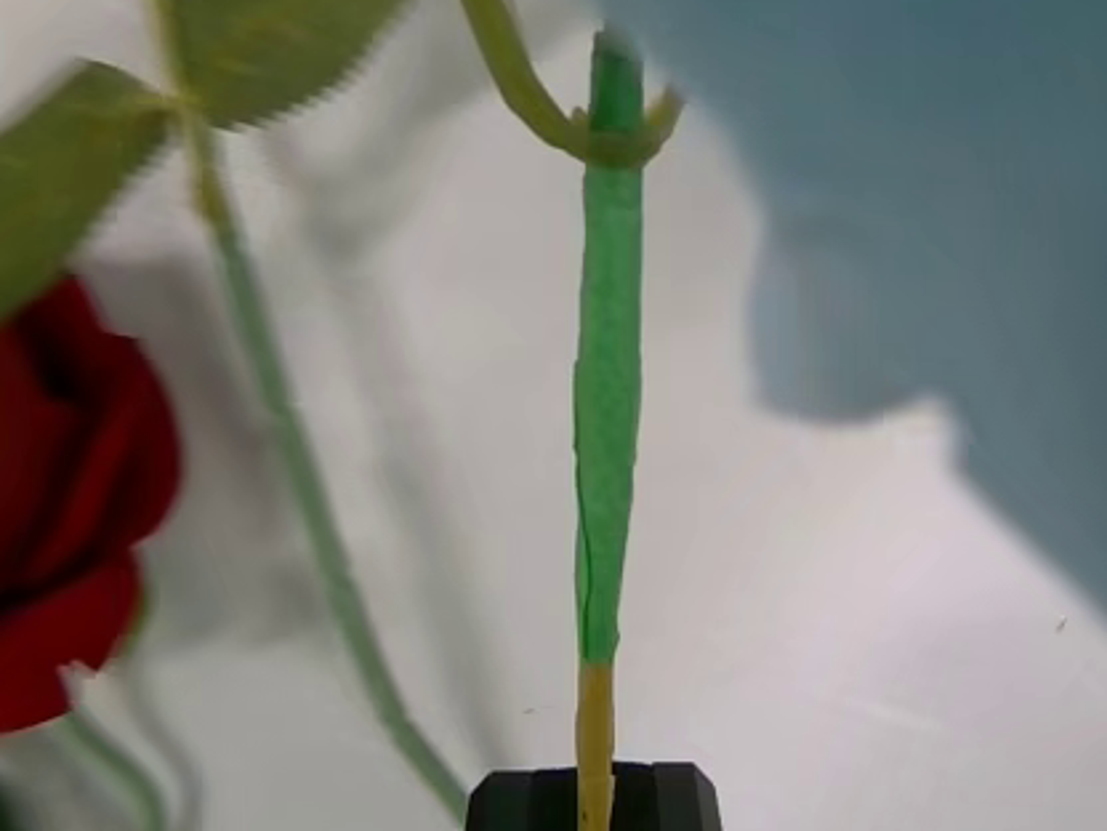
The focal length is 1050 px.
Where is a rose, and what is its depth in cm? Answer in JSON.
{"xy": [54, 448], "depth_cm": 17.8}
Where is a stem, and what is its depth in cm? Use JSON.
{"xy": [251, 312], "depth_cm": 21.1}
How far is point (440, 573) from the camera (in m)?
0.214
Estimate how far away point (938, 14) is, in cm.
17.8
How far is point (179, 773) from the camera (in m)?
0.226
